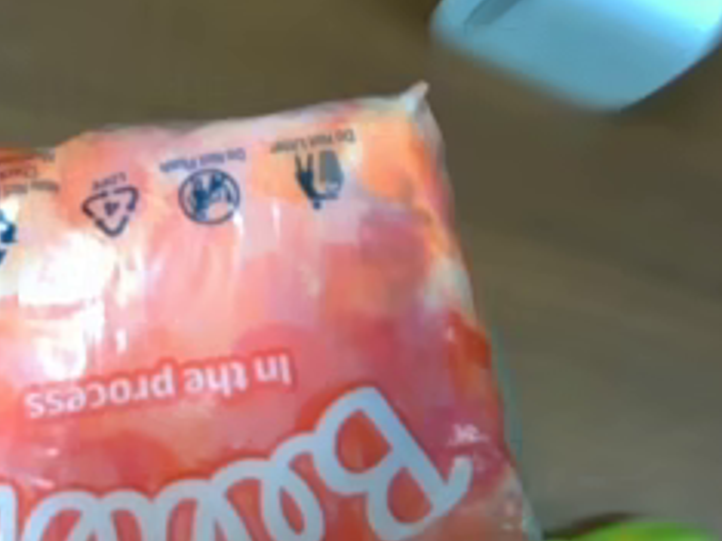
<question>What's the z-distance of the point at (38, 367) from the camera?
a) 3.0 inches b) 4.8 inches</question>
<answer>a) 3.0 inches</answer>
<question>what's the real distance the point at (708, 102) to the point at (364, 471)
a) 8.6 inches b) 15.2 inches</question>
<answer>b) 15.2 inches</answer>
<question>So how far away from us is the point at (213, 38) in this picture?
a) 14.0 inches b) 7.4 inches c) 26.4 inches d) 3.9 inches</question>
<answer>a) 14.0 inches</answer>
<question>From the point at (204, 391), how far is the point at (38, 367) (inches)?</question>
<answer>0.5 inches.</answer>
<question>Between the point at (152, 530) and the point at (213, 38), how far is it?
a) 11.9 inches b) 2.9 inches c) 5.9 inches d) 1.4 inches</question>
<answer>a) 11.9 inches</answer>
